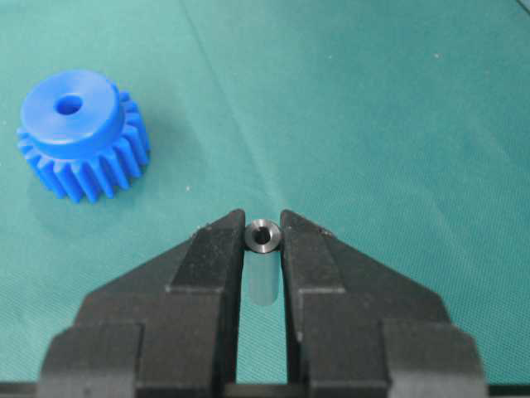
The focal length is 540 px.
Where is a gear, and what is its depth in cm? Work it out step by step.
Location: (84, 137)
Edges: (44, 81), (121, 188)
Size in the image = √((121 - 44)² + (188 - 81)²) = 132 px
Physical size ≈ 6.8 cm
Depth = focal length · physical size / size in the image = 540 · 6.8 / 132 = 27.8 cm
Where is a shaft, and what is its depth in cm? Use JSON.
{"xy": [263, 235], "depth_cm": 14.6}
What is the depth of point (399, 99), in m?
0.328
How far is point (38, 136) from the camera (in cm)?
26.3
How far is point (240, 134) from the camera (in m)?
0.316
